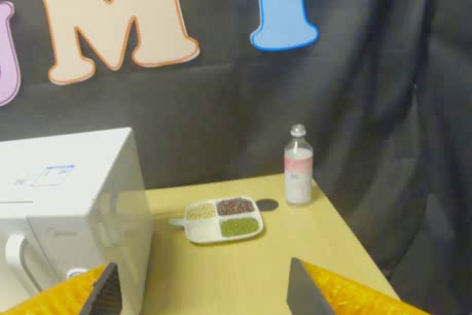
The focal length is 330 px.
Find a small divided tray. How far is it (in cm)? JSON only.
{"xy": [222, 219], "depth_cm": 64.8}
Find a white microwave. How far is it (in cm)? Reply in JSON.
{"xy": [30, 202], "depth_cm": 34.4}
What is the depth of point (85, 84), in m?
0.745
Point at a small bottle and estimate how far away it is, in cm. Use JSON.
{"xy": [295, 150], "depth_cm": 63.6}
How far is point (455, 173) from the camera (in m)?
0.638
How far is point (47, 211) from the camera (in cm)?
32.1
